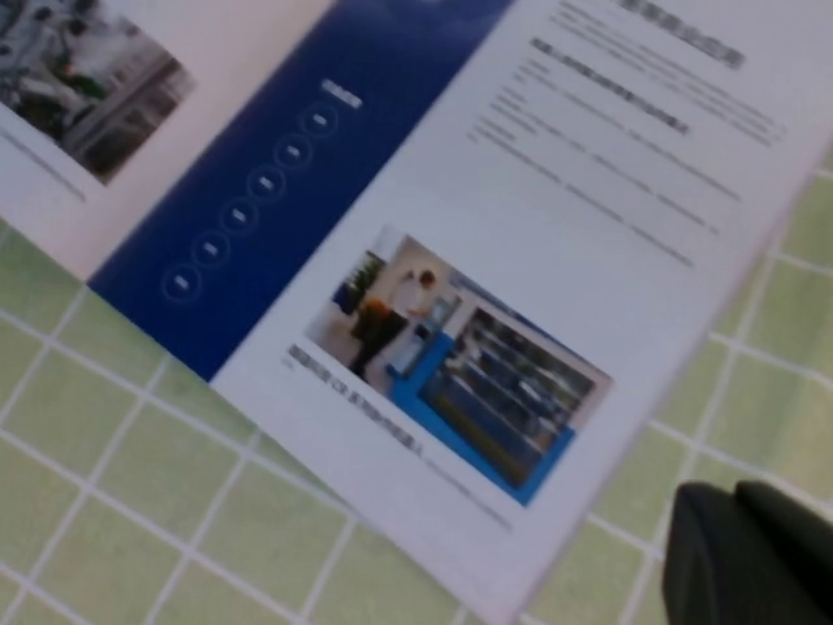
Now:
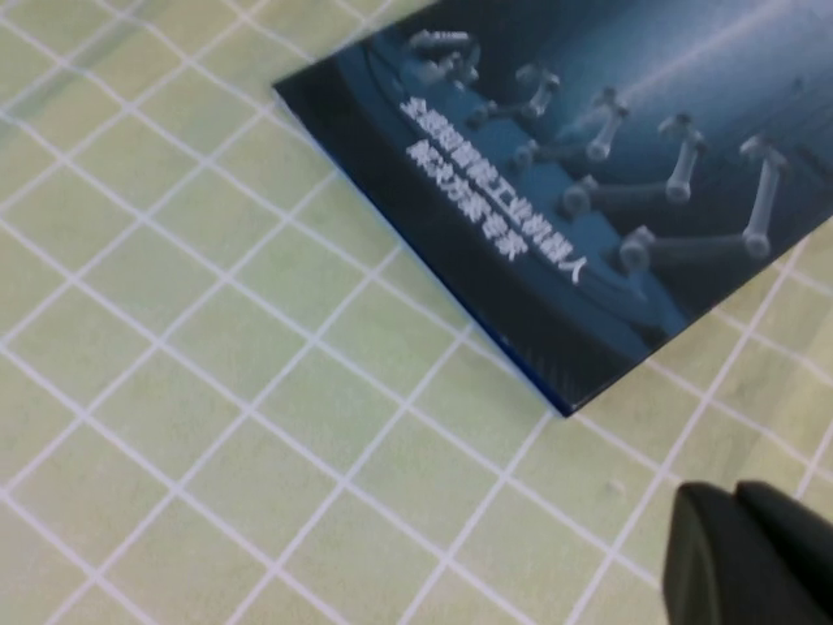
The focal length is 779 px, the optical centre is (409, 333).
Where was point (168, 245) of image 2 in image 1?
[19, 461]
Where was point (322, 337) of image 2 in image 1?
[196, 547]
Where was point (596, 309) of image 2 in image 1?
[511, 450]
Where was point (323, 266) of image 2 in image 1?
[190, 453]
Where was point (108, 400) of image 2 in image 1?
out of view
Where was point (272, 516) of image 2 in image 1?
out of view
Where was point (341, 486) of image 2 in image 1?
out of view
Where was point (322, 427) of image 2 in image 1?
out of view
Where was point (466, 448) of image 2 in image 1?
out of view
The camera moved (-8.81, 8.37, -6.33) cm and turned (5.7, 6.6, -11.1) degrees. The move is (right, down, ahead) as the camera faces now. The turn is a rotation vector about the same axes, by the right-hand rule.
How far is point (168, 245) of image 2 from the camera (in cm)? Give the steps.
In image 1: (19, 461)
Lens distortion: small
Without the rotation = (19, 461) rotated by (-5.7, -6.6, 11.1) degrees = (-136, 459)
Parallax in x = -136 - 168 = -304 px
Pixels from centre = -136 - 409 = -545 px
Depth = (focal length · move right - pixels from centre · move ahead) / parallax = (779 · (-8.81) - (-545) · (-6.33)) / (-304) = (-6862.99 - 3449.85) / (-304) = -10312.84 / (-304) = 33.9 cm
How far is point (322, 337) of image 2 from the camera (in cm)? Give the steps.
In image 1: (196, 547)
Lens distortion: small
Without the rotation = (196, 547) rotated by (-5.7, -6.6, 11.1) degrees = (39, 586)
Parallax in x = 39 - 322 = -283 px
Pixels from centre = 39 - 409 = -370 px
Depth = (focal length · move right - pixels from centre · move ahead) / parallax = (779 · (-8.81) - (-370) · (-6.33)) / (-283) = (-6862.99 - 2342.1) / (-283) = -9205.09 / (-283) = 32.5 cm
